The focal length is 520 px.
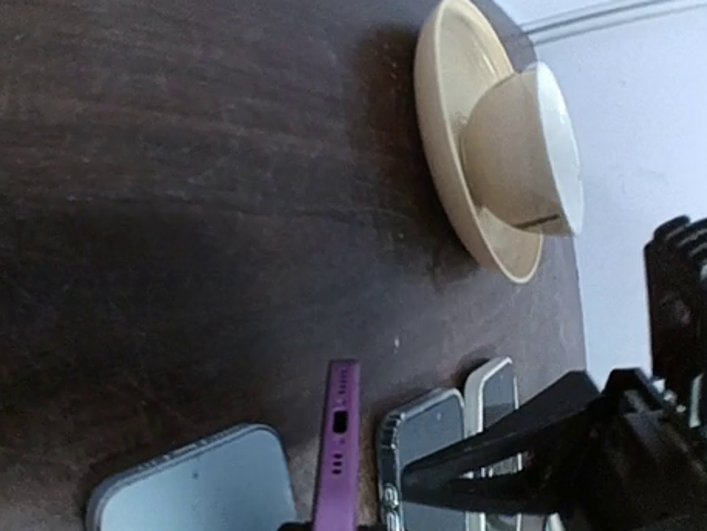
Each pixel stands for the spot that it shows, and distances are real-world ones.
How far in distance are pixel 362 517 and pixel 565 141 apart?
0.935 feet

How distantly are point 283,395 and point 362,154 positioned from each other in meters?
0.119

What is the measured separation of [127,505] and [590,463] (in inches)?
6.57

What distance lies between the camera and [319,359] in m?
0.195

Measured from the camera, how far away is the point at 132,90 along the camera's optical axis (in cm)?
13.8

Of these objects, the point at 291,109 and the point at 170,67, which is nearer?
the point at 170,67

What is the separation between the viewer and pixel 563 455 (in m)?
0.179

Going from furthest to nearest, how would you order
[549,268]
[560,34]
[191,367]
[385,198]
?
[560,34]
[549,268]
[385,198]
[191,367]

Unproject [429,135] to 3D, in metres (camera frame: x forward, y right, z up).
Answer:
(0.268, 0.040, 0.068)

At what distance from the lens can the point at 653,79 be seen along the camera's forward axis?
63.2 cm

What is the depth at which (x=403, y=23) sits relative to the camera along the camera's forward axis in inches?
11.85

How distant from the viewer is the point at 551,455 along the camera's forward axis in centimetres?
17.9

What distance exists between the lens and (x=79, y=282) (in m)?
0.119

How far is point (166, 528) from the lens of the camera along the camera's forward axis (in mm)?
121

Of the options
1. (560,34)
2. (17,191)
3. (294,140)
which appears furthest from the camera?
(560,34)

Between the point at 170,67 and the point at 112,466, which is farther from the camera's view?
the point at 170,67

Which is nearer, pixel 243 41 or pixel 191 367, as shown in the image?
pixel 191 367

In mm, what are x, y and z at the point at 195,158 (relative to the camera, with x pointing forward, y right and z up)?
(156, -49, 34)

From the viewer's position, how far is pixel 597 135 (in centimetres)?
68.9

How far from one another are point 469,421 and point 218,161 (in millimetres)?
210

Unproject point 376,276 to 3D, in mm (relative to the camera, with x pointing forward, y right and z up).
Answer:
(236, 10, -5)

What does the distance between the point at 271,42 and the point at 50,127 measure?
0.105m

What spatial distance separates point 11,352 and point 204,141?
89mm
